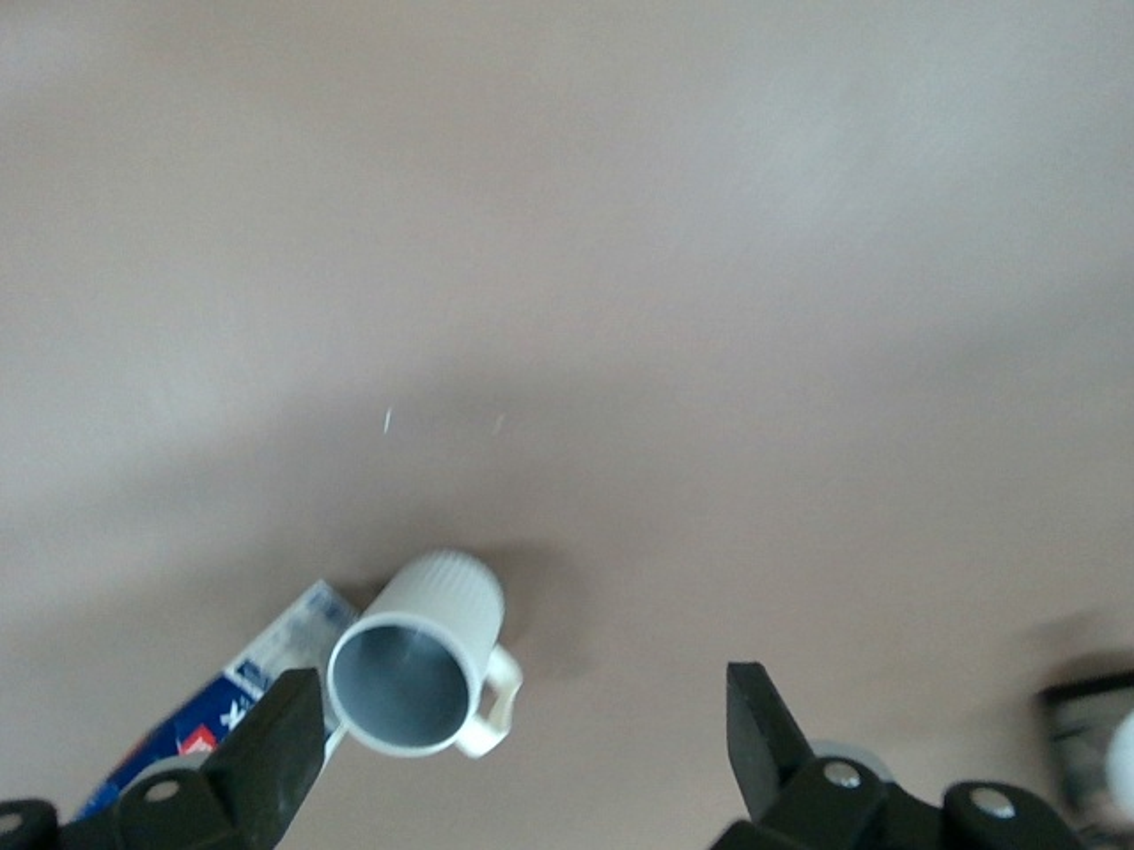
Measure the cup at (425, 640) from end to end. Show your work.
True span ≈ 11.9 cm
Endpoints: (425, 555), (425, 755)
Apparent span = 755 - 555 = 200 px
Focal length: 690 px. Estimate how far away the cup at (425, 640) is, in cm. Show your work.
Depth = focal length × true span / apparent span = 690 × 11.9 / 200 = 41.1 cm
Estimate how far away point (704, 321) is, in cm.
40.1
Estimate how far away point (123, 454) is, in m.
0.454
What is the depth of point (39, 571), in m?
0.481
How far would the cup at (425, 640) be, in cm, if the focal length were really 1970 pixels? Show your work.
Depth = focal length × true span / apparent span = 1970 × 11.9 / 200 = 117.2 cm
